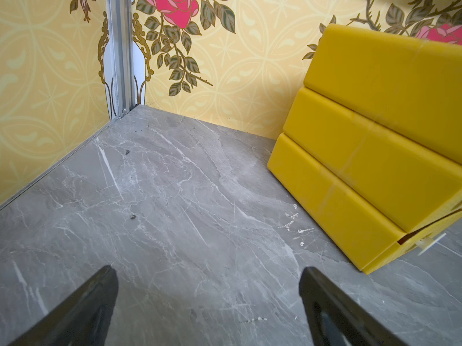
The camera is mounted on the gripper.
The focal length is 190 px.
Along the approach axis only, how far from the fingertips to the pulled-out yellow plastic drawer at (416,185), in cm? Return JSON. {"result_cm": 9.4}
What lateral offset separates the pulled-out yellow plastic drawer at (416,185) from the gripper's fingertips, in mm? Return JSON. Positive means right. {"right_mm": 201}
